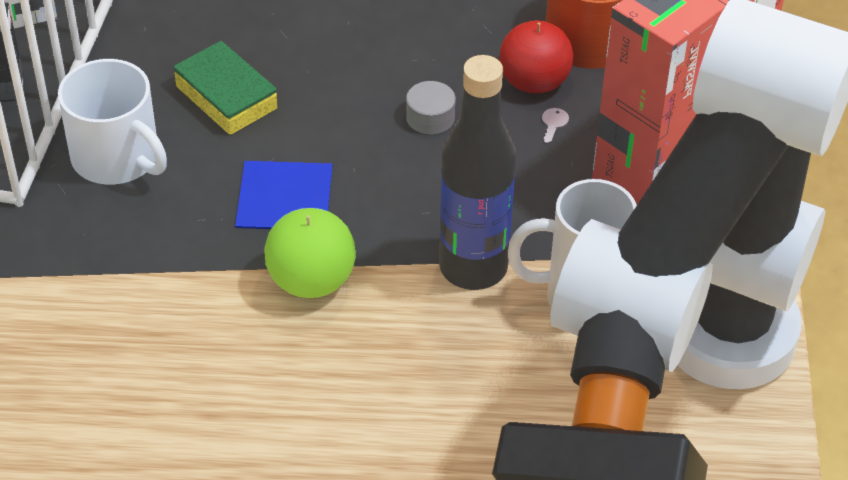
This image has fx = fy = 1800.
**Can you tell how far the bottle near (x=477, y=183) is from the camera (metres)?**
Approx. 1.45 meters

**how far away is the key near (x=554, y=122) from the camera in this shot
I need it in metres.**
Approx. 1.68 meters

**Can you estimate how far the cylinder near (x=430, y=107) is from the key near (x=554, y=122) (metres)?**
Approx. 0.12 meters

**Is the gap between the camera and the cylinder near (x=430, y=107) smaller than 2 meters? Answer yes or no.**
Yes

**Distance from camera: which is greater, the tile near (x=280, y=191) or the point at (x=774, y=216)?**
The tile near (x=280, y=191)

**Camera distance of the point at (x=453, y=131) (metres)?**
Approx. 1.44 meters

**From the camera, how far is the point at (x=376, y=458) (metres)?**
Approx. 1.43 meters

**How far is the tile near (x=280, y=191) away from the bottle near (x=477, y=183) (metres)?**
Approx. 0.24 meters

